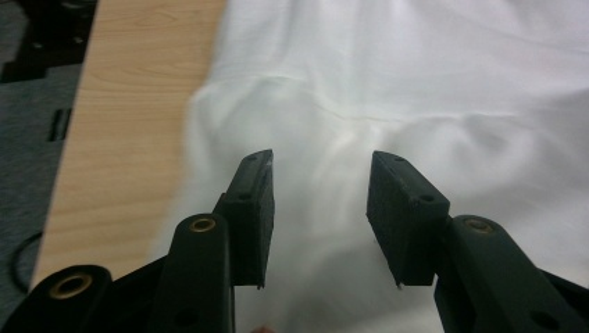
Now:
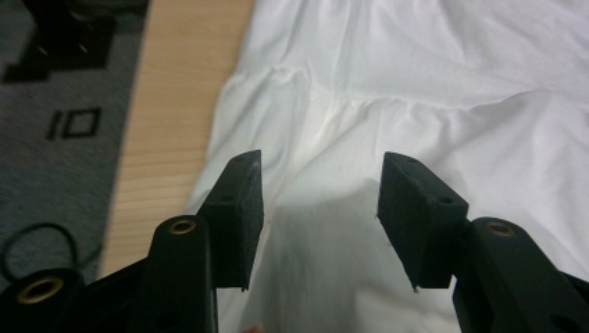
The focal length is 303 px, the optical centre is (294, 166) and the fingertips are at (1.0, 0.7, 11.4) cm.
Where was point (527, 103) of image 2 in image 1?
out of view
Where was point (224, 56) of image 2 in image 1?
[193, 56]
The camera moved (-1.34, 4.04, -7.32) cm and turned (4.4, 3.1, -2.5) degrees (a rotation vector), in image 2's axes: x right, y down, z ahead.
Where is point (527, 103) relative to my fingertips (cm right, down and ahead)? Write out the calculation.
Match in image 1: out of view, so can't triangulate
Depth ≈ 27.0 cm
Right of the camera ≈ 21.0 cm
Down from the camera ≈ -5.7 cm
From the fingertips = (right, down, depth) − fingertips = (21.0, -5.7, 27.0) − (1.0, 0.7, 11.4) = (20.0, -6.4, 15.6) cm
Would the fingertips close on that exact spot? no
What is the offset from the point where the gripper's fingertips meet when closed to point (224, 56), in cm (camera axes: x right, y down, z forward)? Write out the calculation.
Match in image 1: (193, 56)
Lens distortion: small
Corrected for the turn = (193, 56) rotated by (-4.4, -3.1, 2.5) degrees = (182, 75)
Disparity in x = 182 − 224 = -42 px
Pixels from centre = 182 − 294 = -112 px
Depth = (focal length × move right − pixels from centre × move ahead) / disparity = (303 × (-1.34) − (-112) × (-7.32)) / (-42) = (-406.02 − 819.84) / (-42) = -1225.86 / (-42) = 29.2 cm
Right of the camera ≈ -6.8 cm
Down from the camera ≈ -10.8 cm
From the fingertips = (right, down, depth) − fingertips = (-6.8, -10.8, 29.2) − (1.0, 0.7, 11.4) = (-7.8, -11.5, 17.8) cm
Would the fingertips close on that exact spot? no
